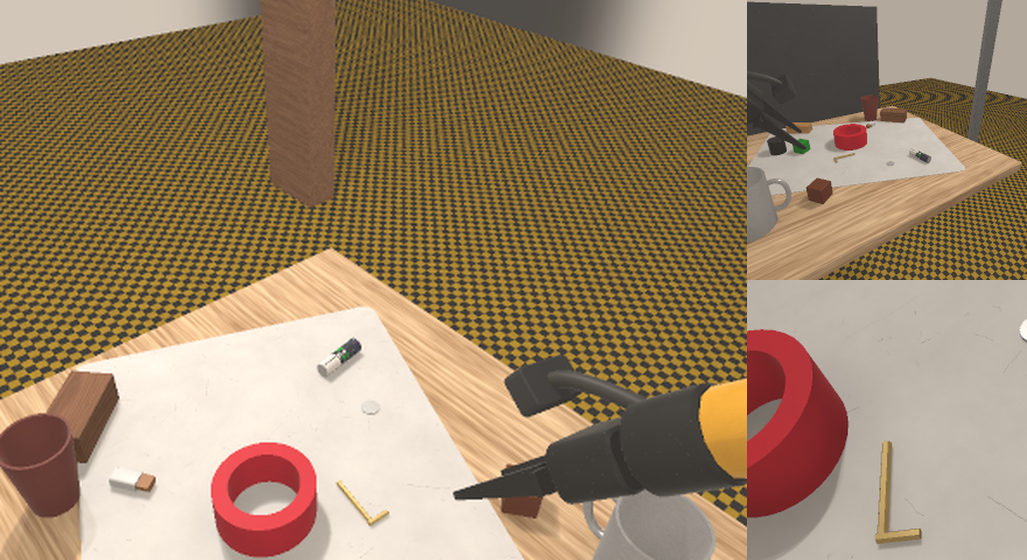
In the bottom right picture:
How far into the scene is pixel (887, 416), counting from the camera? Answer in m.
0.307
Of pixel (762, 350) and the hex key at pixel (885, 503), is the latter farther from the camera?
No.
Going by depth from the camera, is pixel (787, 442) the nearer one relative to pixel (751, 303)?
Yes.
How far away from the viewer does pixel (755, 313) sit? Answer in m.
0.420
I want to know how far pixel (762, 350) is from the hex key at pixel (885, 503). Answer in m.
0.124
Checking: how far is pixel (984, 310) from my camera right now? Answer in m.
0.331
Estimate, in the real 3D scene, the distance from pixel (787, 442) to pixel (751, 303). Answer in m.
0.208
